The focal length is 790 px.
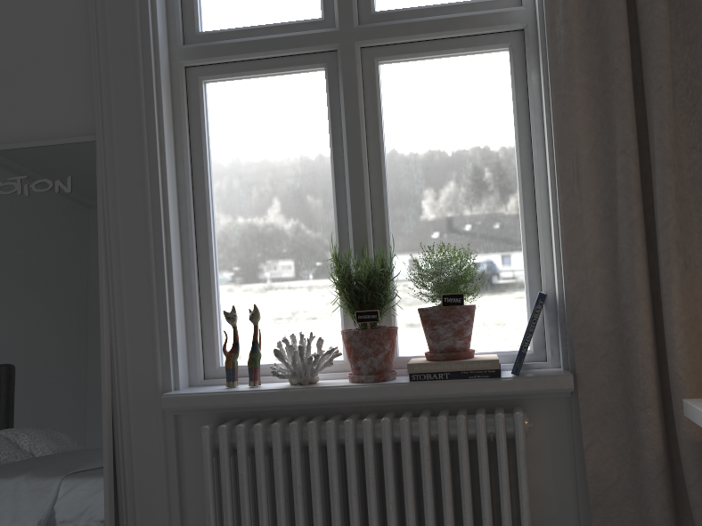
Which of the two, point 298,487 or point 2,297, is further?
point 2,297

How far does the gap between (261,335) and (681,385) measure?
115 cm

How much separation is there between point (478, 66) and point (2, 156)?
54.3 inches

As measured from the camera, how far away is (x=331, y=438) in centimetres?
200

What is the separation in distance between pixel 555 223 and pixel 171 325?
1.08 metres

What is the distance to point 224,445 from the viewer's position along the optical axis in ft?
6.71

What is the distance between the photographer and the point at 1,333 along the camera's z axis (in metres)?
2.25

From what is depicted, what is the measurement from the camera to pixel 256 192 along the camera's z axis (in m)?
2.31

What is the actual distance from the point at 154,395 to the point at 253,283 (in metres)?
0.42

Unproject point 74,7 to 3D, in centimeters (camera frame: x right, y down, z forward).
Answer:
(-79, -73, 231)

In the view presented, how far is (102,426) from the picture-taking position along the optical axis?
7.10 feet

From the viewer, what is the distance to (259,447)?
2.03 meters

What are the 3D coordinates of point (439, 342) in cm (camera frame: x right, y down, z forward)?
(23, 21, 203)

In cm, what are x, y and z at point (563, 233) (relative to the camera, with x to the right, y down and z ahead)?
(55, -8, 202)

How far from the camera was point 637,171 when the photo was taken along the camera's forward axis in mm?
1881

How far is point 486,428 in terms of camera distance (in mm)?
1965

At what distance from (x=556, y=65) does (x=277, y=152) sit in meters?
0.82

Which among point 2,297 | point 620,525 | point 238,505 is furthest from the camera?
point 2,297

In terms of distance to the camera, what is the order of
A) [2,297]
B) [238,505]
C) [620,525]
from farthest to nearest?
1. [2,297]
2. [238,505]
3. [620,525]

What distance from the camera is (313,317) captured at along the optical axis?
2.27m

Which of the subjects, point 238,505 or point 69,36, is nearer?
point 238,505

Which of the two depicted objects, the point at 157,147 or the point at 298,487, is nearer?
the point at 298,487

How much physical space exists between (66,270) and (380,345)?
0.91 m
